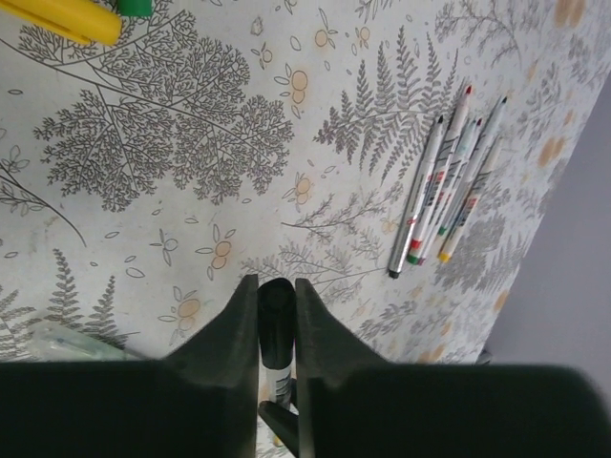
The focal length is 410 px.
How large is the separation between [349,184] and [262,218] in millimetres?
72

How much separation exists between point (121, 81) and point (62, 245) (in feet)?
0.226

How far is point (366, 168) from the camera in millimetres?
278

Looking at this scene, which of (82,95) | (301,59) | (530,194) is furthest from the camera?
(530,194)

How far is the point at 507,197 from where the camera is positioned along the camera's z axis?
48.8cm

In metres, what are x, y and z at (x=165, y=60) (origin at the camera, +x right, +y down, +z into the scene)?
(-0.056, -0.067, 0.161)

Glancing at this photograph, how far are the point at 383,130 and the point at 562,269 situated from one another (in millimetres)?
535

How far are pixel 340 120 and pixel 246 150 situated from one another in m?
0.067

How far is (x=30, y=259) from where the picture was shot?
0.501ft

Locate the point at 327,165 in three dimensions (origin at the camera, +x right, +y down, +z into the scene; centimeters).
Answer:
(1.3, -3.8, 25.1)

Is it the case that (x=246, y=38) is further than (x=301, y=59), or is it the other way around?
(x=301, y=59)

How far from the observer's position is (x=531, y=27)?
0.365 m

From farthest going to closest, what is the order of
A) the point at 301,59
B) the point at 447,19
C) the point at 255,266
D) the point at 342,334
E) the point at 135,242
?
the point at 447,19 > the point at 255,266 > the point at 301,59 > the point at 135,242 > the point at 342,334

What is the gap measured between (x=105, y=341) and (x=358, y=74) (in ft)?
0.643

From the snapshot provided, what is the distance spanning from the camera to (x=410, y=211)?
0.338m

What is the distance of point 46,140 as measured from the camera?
5.59 inches

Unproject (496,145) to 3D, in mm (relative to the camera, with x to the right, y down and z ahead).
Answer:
(183, -80, 402)

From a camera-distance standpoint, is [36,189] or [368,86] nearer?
[36,189]

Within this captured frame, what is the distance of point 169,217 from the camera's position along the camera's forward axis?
0.188 m

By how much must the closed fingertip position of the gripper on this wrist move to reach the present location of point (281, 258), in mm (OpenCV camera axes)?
(-6, -2, 105)

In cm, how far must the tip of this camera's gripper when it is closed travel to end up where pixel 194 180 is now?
7.4

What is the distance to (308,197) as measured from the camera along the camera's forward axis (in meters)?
0.250

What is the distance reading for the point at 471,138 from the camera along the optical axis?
1.143ft

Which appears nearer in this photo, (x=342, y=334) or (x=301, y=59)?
(x=342, y=334)

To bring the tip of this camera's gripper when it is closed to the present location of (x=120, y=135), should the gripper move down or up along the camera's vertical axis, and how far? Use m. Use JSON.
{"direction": "up", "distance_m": 0.058}

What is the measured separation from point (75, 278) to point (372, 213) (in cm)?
20.3

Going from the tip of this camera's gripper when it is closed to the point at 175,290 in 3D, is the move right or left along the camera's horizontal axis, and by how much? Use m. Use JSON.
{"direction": "left", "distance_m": 0.058}
